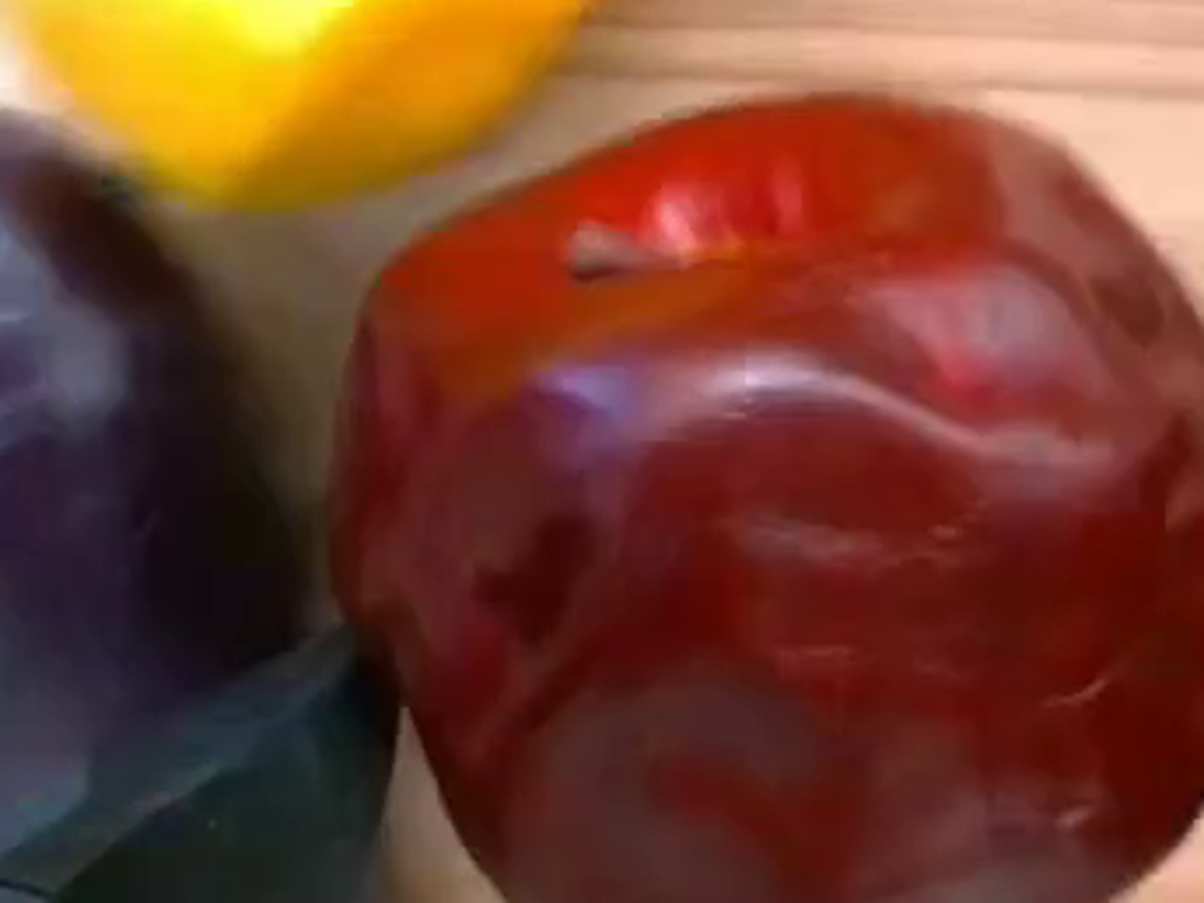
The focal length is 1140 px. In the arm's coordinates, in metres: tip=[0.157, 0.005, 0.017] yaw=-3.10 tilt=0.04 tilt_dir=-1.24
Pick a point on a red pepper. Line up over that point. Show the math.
Red pepper: at (796, 537)
Spot straight below the gripper: (821, 662)
Offset right in the picture ≈ -0.005 m
Offset up in the picture ≈ 0.024 m
Picture right, in the arm's axes = (cos(yaw), sin(yaw)) = (cos(-3.10), sin(-3.10)) = (-0.999, -0.042)
Picture up, in the arm's axes = (-sin(yaw), cos(yaw)) = (0.042, -0.999)
Move = offset right × picture right + offset up × picture up = -0.005 × (-0.999, -0.042) + 0.024 × (0.042, -0.999) = (0.006, -0.024) m
New position = tip + move = (0.157, 0.005) + (0.006, -0.024) = (0.163, -0.019) m
Length of the move = √(0.006² + (-0.024)²) = 0.025 m
Lined up before moving (within 0.02 m)? 0.025 ≥ 0.02, so no
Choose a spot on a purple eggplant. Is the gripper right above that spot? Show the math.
Purple eggplant: at (15, 488)
Spot straight below the gripper: (821, 662)
Offset right in the picture ≈ -0.070 m
Offset up in the picture ≈ 0.020 m
Picture right, in the arm's axes = (cos(yaw), sin(yaw)) = (cos(-3.10), sin(-3.10)) = (-0.999, -0.042)
Picture up, in the arm's axes = (-sin(yaw), cos(yaw)) = (0.042, -0.999)
Move = offset right × picture right + offset up × picture up = -0.070 × (-0.999, -0.042) + 0.020 × (0.042, -0.999) = (0.071, -0.017) m
New position = tip + move = (0.157, 0.005) + (0.071, -0.017) = (0.228, -0.012) m
Length of the move = √(0.071² + (-0.017)²) = 0.073 m
Lined up (within 0.02 m)? 0.073 ≥ 0.02, so no
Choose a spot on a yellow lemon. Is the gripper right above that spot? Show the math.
Yellow lemon: at (295, 1)
Spot straight below the gripper: (821, 662)
Offset right in the picture ≈ -0.041 m
Offset up in the picture ≈ 0.059 m
Picture right, in the arm's axes = (cos(yaw), sin(yaw)) = (cos(-3.10), sin(-3.10)) = (-0.999, -0.042)
Picture up, in the arm's axes = (-sin(yaw), cos(yaw)) = (0.042, -0.999)
Move = offset right × picture right + offset up × picture up = -0.041 × (-0.999, -0.042) + 0.059 × (0.042, -0.999) = (0.043, -0.057) m
New position = tip + move = (0.157, 0.005) + (0.043, -0.057) = (0.200, -0.052) m
Length of the move = √(0.043² + (-0.057)²) = 0.071 m
Lined up (within 0.02 m)? 0.071 ≥ 0.02, so no
